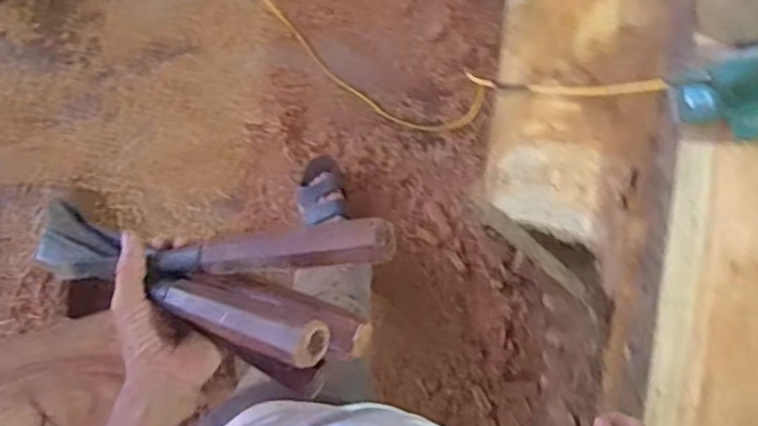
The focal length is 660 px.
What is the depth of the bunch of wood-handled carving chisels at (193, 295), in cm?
56.4
